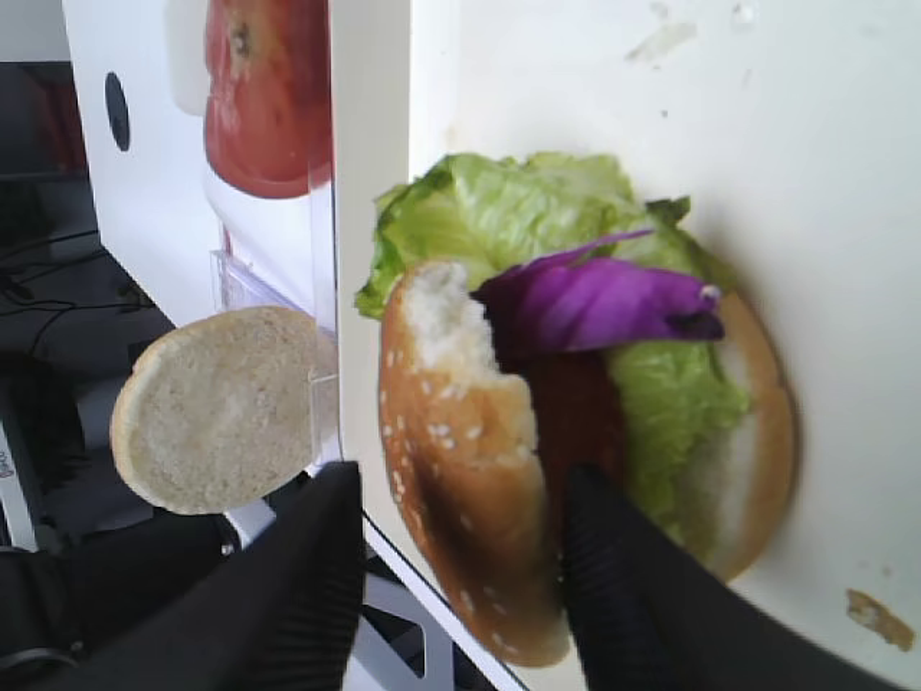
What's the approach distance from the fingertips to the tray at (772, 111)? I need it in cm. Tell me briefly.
4.1 cm along the approach axis.
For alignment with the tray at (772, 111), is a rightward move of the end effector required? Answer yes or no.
Yes.
